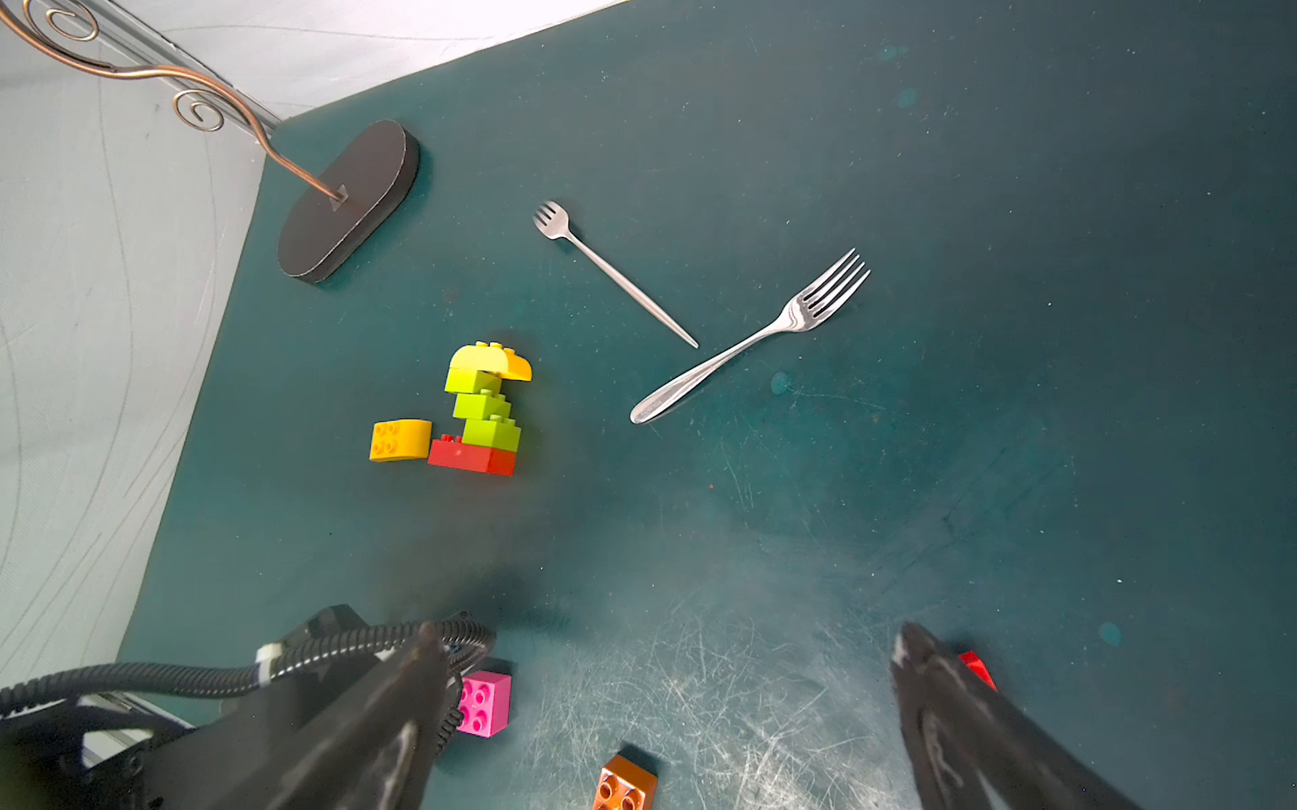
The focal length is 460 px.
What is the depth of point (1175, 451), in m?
0.235
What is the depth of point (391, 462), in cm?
43.8
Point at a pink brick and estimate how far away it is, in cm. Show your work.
Location: (484, 701)
Edge pixels: (460, 702), (509, 706)
Apparent size = sqrt((509 - 460)^2 + (706 - 702)^2) = 49 px
True size ≈ 3.5 cm
Depth = focal length * true size / apparent size = 460 * 3.5 / 49 = 32.9 cm
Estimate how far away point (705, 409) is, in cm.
33.6
